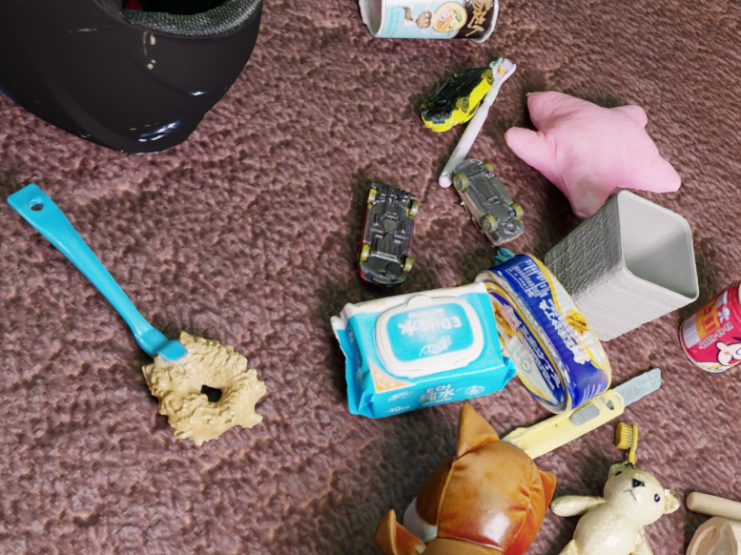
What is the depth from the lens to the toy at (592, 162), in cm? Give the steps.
Opposite edges: (504, 134), (680, 186)
True size parallel to the image plane ~ 18.9 cm
Size in the image = sqrt((680 - 504)**2 + (186 - 134)**2) = 184 px
Focal length ~ 880 px
Distance from the camera = focal length * true size / size in the image = 880 * 18.9 / 184 = 90.4 cm
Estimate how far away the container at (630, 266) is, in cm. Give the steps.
Opposite edges: (576, 305), (689, 223)
True size parallel to the image plane ~ 12.7 cm
Size in the image = sqrt((689 - 576)**2 + (305 - 223)**2) = 140 px
Distance from the camera = focal length * true size / size in the image = 880 * 12.7 / 140 = 79.8 cm
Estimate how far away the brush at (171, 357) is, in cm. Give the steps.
Opposite edges: (34, 184), (217, 438)
True size parallel to the image plane ~ 23.8 cm
Size in the image = sqrt((217 - 34)**2 + (438 - 184)**2) = 313 px
Distance from the camera = focal length * true size / size in the image = 880 * 23.8 / 313 = 66.9 cm
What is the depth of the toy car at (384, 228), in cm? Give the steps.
Opposite edges: (393, 187), (381, 284)
True size parallel to the image plane ~ 8.9 cm
Size in the image = sqrt((393 - 381)**2 + (284 - 187)**2) = 98 px
Distance from the camera = focal length * true size / size in the image = 880 * 8.9 / 98 = 79.9 cm
